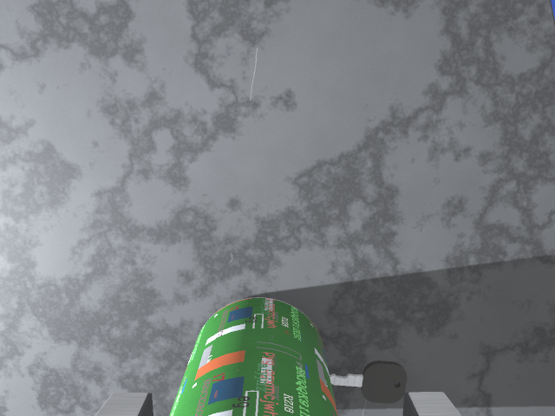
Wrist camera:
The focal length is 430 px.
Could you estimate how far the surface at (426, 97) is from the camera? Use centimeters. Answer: 21.9
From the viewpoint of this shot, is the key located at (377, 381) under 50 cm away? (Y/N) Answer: Y
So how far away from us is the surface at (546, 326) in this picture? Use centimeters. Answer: 24.4
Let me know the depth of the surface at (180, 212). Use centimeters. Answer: 23.0
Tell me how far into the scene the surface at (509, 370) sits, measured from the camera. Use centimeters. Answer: 25.0
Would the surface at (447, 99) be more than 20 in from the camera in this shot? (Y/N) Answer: N
